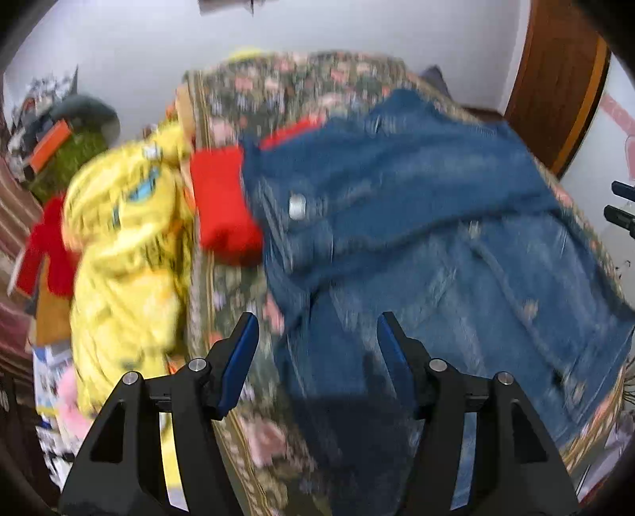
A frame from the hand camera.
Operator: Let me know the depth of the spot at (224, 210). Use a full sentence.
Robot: The distance from the camera to the spot at (224, 210) is 10.2 inches.
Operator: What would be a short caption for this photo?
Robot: Robot gripper over clothes on a floral cover
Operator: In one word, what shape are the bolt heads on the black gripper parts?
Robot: Round
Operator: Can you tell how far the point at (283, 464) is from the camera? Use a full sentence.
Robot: From the lens, the point at (283, 464) is about 6.7 inches away.
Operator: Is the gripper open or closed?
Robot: Open, with the fingers apart
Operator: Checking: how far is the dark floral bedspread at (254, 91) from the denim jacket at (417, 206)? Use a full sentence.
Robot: The distance separating the dark floral bedspread at (254, 91) and the denim jacket at (417, 206) is roughly 17.7 inches.
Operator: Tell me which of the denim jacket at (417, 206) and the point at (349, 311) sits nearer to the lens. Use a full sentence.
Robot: Between the denim jacket at (417, 206) and the point at (349, 311), the one that comes first in depth is the point at (349, 311).
